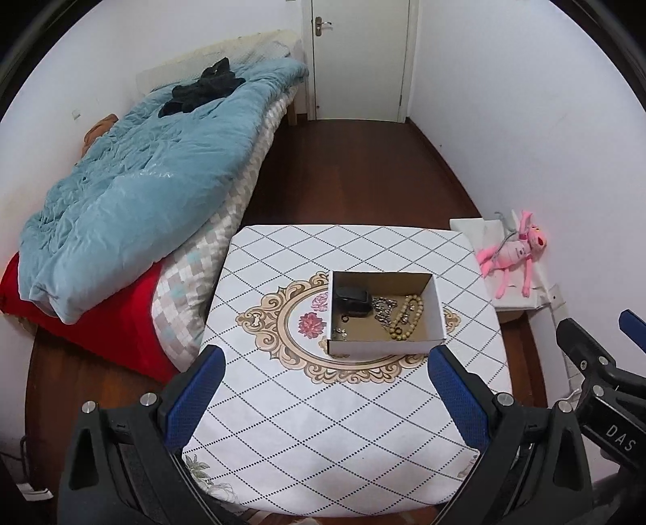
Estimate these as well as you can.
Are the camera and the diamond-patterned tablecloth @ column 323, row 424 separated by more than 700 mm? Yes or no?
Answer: no
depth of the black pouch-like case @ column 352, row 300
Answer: Maybe 395 mm.
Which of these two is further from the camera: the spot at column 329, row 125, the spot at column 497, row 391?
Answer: The spot at column 329, row 125 sits farther back.
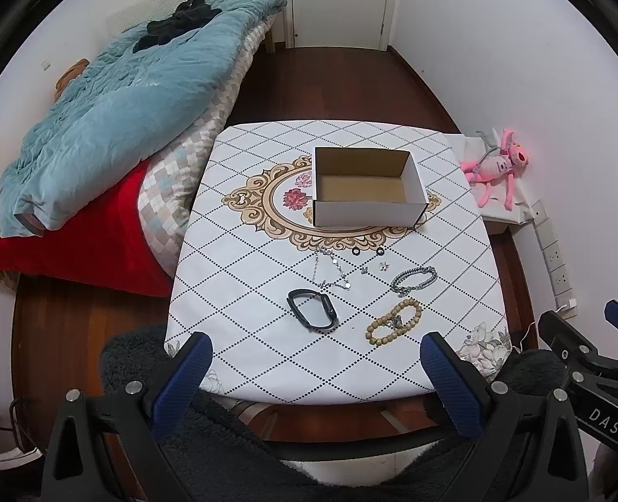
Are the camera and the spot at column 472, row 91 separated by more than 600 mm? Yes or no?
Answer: yes
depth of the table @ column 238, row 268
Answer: Maybe 388 mm.
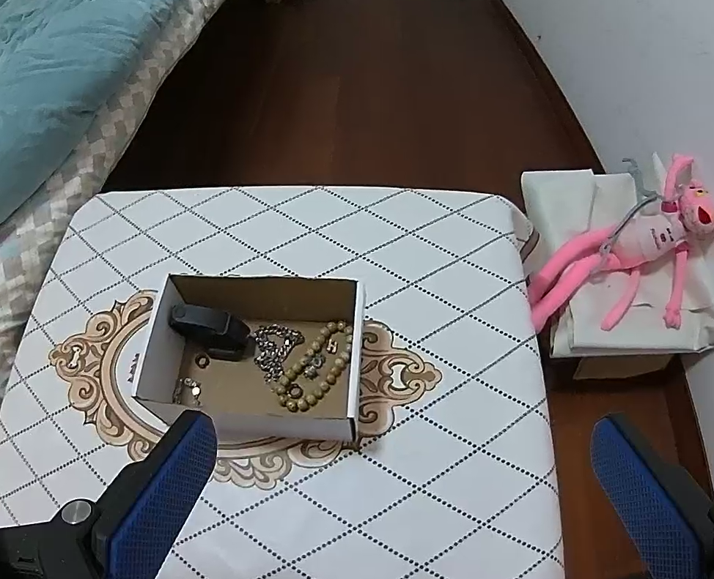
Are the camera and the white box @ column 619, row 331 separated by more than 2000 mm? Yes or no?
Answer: no
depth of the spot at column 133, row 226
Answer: Maybe 509 mm.
